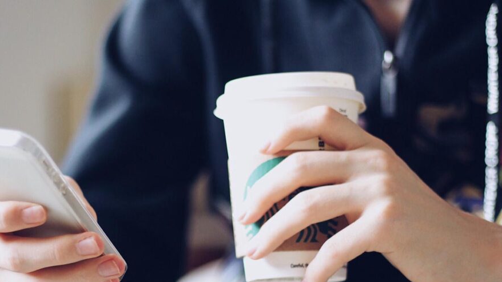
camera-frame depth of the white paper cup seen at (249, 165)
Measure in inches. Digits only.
21.6
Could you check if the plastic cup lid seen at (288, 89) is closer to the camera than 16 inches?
No
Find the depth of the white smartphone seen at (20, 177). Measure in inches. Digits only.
20.1
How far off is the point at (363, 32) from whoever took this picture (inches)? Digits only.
28.0
